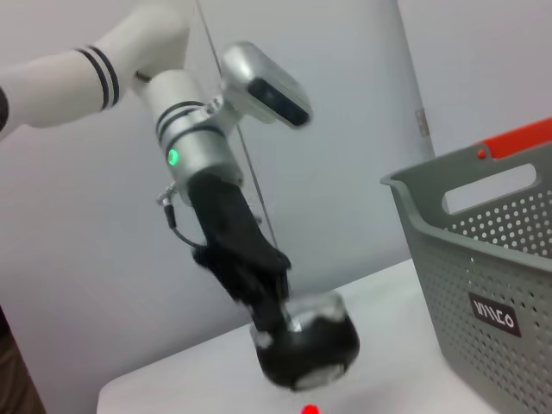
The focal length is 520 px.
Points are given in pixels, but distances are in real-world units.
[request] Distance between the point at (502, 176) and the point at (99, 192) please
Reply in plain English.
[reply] Looks like 57.1cm.
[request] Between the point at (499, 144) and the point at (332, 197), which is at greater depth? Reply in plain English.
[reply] I think the point at (332, 197).
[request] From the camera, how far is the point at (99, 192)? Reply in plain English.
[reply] 77.4cm, roughly.
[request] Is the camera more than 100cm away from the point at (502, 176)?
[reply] No.
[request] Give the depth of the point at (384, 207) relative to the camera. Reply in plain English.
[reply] About 87.5cm from the camera.
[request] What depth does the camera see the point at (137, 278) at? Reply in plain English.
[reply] The depth is 80.5cm.
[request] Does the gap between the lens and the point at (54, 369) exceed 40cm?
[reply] Yes.
